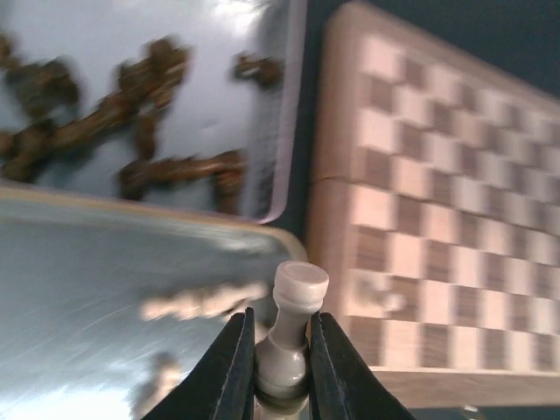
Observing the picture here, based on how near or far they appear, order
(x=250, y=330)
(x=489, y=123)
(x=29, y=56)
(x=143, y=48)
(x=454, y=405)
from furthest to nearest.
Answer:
1. (x=489, y=123)
2. (x=454, y=405)
3. (x=143, y=48)
4. (x=29, y=56)
5. (x=250, y=330)

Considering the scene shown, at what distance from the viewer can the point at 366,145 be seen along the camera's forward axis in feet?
0.80

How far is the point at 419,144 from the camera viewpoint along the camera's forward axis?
0.26 meters

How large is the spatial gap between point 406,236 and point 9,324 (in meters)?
0.24

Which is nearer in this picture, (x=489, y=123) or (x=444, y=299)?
(x=444, y=299)

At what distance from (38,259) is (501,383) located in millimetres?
326

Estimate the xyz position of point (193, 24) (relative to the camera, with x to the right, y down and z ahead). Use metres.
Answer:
(-0.059, -0.128, 0.232)

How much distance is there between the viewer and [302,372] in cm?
6.0

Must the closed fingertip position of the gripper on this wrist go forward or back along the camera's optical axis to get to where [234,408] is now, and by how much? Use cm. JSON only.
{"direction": "back", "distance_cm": 4.4}

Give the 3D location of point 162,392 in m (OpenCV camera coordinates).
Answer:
(-0.066, 0.100, 0.189)

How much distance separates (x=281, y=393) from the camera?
0.08 meters

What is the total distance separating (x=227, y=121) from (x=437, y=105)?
172 millimetres

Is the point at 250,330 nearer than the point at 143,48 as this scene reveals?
Yes

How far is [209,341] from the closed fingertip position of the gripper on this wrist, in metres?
0.12

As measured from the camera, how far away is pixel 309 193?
0.25m

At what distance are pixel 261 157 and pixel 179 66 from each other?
73 mm

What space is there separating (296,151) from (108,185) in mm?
126

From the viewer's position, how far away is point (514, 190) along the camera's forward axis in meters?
0.30

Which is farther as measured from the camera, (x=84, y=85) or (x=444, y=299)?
(x=444, y=299)

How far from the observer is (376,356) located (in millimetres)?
222

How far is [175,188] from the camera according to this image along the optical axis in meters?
0.21

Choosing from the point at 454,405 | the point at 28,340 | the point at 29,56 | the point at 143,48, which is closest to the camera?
the point at 28,340

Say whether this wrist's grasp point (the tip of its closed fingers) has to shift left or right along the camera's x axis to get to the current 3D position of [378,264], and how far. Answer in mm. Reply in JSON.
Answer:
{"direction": "right", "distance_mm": 65}

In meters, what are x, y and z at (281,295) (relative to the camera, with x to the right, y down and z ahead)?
(0.000, 0.020, 0.082)

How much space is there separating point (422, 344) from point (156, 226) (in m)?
0.19

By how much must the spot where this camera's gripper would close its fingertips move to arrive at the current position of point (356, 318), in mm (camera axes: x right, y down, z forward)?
(48, 35, 124)

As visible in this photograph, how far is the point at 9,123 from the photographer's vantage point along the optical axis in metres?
0.18
